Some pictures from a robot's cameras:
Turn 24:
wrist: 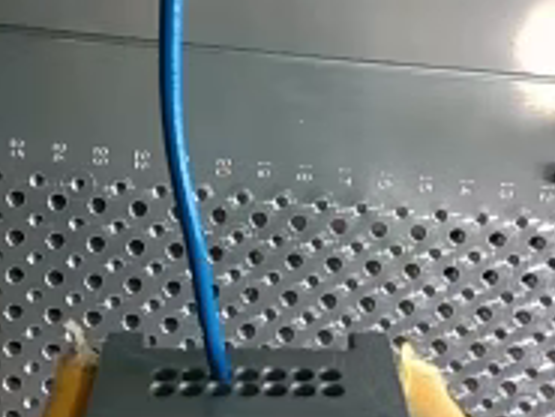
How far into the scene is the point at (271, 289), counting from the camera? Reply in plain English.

It's roughly 18.0 inches from the lens.

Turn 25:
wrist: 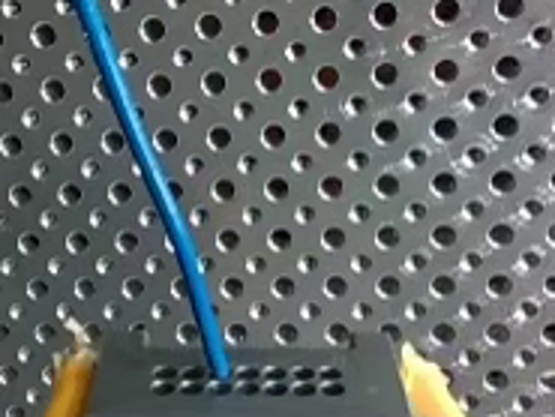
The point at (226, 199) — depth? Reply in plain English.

Roughly 13.4 inches.

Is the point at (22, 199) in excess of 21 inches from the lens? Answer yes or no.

No

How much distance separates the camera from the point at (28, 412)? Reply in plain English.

Its depth is about 15.0 inches.

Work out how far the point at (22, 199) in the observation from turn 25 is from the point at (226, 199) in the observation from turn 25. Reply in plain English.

~3.2 inches

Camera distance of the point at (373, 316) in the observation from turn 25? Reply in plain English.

About 13.7 inches from the camera.

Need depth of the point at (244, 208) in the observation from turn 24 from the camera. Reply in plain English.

Roughly 17.6 inches.

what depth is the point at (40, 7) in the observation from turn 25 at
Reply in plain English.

Its depth is about 12.6 inches.

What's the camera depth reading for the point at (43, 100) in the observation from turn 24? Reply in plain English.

It's about 16.8 inches away.

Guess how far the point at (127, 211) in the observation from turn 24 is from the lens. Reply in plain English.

It's 17.4 inches away.

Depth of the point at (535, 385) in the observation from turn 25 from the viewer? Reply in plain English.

13.8 inches or so.

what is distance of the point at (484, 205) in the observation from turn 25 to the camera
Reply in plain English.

It's about 12.9 inches away.

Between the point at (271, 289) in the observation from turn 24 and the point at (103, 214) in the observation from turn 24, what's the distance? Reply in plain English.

3.6 inches or so.

